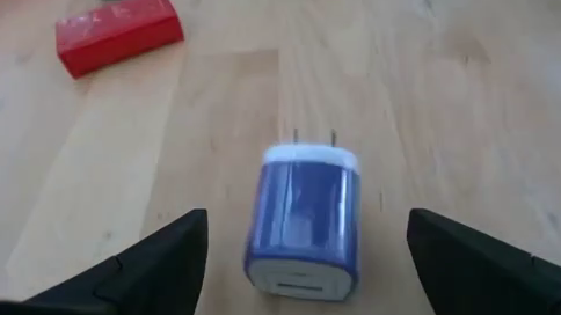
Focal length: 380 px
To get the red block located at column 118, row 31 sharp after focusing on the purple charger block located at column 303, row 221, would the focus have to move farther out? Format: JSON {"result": "yes"}
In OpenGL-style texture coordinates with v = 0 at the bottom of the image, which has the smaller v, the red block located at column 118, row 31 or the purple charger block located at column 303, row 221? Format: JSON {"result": "the purple charger block"}
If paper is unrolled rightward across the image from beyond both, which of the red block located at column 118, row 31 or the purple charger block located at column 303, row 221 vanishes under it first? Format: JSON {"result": "the red block"}
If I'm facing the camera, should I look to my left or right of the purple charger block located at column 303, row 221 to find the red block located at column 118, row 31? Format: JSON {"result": "right"}
